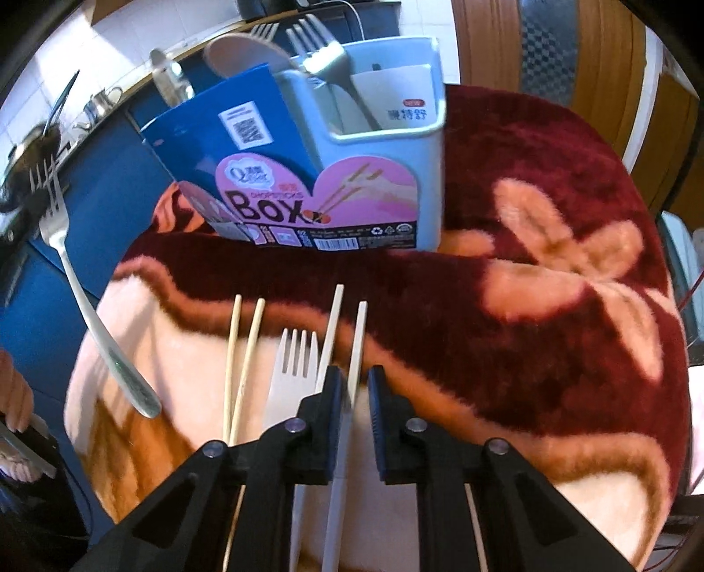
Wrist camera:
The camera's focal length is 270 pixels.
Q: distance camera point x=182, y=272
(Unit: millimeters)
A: Around 195 mm
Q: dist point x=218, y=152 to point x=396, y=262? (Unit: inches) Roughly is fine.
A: Around 5 in
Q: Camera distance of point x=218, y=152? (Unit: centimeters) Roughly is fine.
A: Around 11 cm
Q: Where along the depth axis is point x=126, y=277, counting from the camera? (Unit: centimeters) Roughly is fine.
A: Around 23 cm
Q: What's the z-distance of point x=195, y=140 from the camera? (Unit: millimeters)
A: Around 105 mm
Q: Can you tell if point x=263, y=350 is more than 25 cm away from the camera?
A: No
